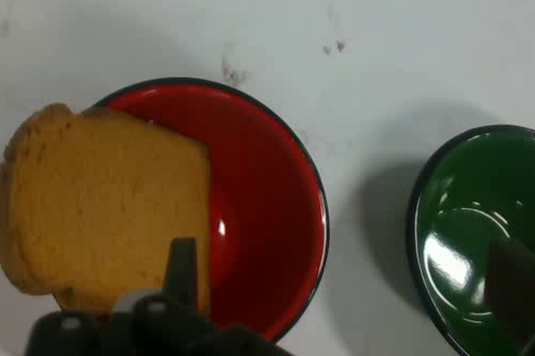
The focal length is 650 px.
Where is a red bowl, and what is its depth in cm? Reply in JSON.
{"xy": [263, 208], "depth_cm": 37.3}
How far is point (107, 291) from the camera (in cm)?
29.7
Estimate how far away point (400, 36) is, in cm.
46.2
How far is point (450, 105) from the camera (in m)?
0.456
